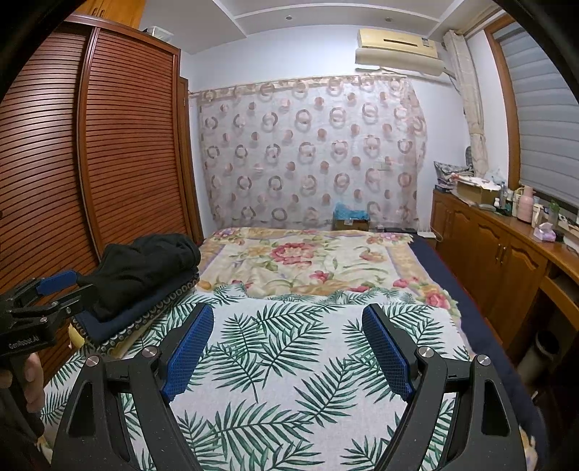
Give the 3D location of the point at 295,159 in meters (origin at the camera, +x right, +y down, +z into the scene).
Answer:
(0.052, -0.760, 1.897)

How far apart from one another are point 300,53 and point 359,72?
0.566m

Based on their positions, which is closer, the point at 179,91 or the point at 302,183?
the point at 179,91

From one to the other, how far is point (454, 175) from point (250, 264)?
5.583 ft

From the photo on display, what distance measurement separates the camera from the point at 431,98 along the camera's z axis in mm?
1476

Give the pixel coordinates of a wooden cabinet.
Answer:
(506, 260)

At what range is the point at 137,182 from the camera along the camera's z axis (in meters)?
0.850

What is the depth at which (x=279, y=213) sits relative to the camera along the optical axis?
2086 millimetres

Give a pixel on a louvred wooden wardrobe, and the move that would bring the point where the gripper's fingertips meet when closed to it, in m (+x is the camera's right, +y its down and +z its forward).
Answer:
[108, 145], offset (-0.747, -0.453, 0.504)

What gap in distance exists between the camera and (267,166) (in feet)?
6.396

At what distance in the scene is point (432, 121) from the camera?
1.562 meters

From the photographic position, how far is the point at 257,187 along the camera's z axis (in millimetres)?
2032

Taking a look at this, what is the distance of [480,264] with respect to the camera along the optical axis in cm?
112.2

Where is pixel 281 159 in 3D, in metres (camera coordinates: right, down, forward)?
(-0.070, -0.767, 1.912)

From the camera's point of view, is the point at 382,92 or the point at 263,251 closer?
the point at 263,251

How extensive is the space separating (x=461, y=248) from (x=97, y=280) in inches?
78.38

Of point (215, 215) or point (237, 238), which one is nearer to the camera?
point (237, 238)

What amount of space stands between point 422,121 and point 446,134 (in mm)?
299

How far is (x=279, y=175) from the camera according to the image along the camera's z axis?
1966 mm
